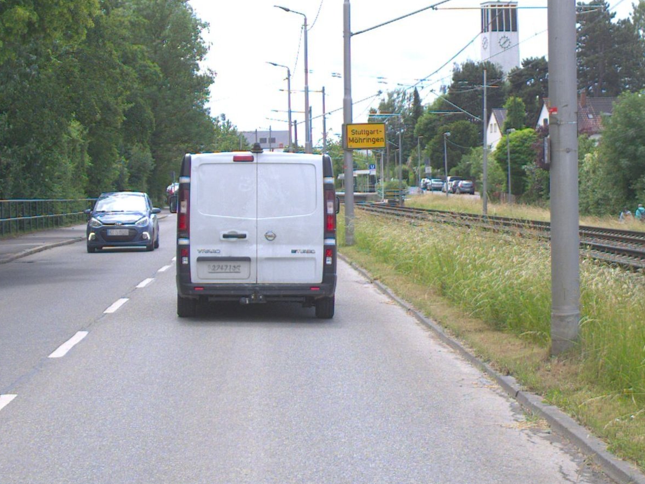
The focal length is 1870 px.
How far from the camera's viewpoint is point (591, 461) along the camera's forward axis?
11.0 metres

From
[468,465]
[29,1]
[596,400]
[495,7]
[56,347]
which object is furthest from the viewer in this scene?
[495,7]

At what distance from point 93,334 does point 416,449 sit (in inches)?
343

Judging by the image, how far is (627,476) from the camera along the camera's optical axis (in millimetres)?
10152

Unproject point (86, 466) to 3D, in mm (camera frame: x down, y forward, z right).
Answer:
(1241, 10360, -1308)

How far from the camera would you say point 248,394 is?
14127 mm

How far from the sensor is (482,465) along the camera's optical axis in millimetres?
10804

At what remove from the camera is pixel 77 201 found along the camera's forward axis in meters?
75.6

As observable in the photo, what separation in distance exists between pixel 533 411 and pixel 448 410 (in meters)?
0.63

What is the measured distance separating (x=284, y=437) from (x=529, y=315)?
7.05m

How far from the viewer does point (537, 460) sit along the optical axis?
11.0m

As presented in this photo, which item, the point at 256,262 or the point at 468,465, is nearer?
the point at 468,465

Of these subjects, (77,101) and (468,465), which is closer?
(468,465)

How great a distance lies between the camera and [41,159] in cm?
6871

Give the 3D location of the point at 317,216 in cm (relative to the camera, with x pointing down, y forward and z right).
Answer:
(-28, 2053, -5)

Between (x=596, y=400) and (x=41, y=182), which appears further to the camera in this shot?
(x=41, y=182)

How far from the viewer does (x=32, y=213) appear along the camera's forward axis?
2529 inches

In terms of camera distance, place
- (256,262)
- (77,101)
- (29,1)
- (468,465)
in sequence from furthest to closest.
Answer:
(77,101) → (29,1) → (256,262) → (468,465)

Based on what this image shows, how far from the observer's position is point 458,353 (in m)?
18.2

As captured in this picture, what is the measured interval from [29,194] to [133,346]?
1943 inches

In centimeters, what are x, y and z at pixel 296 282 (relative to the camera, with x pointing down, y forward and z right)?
(44, 2049, -29)

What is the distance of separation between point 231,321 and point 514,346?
201 inches

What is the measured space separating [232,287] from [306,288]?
82cm
